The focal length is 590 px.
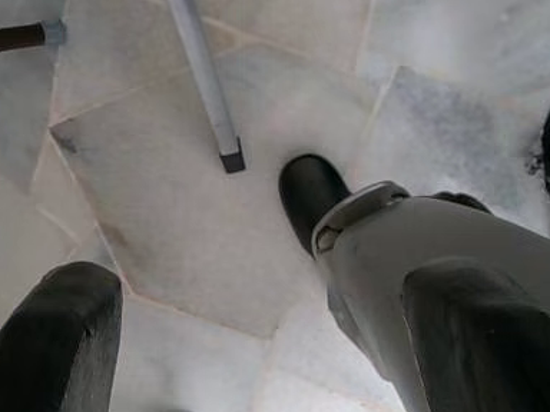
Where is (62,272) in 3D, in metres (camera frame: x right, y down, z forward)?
(-0.034, 0.011, 0.091)

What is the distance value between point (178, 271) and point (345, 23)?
31.6 cm

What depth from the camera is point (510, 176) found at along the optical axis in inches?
25.48

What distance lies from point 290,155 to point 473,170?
0.640 feet

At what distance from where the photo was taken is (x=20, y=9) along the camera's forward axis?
0.610 metres

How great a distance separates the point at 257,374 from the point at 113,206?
250mm

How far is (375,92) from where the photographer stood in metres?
0.632

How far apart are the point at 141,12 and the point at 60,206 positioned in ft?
0.741

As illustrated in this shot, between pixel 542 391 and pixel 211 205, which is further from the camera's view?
pixel 211 205

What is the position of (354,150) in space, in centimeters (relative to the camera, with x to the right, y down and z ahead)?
(8.4, -5.7, 63.8)

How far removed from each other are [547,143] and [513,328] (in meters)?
0.623

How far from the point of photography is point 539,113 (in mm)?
641

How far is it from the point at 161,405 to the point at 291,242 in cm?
24.5

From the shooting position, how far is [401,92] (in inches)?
24.90

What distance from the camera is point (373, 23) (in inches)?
24.56

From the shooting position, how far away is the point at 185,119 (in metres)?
0.628

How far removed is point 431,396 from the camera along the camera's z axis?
0.097 metres

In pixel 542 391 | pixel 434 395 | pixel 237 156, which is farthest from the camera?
pixel 237 156

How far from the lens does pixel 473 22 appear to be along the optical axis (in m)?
0.627

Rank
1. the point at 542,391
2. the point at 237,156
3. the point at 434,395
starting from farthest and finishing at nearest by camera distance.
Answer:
the point at 237,156, the point at 434,395, the point at 542,391

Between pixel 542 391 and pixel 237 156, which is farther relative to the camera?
pixel 237 156

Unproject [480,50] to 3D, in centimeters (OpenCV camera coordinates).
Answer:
(20.9, -15.7, 63.1)
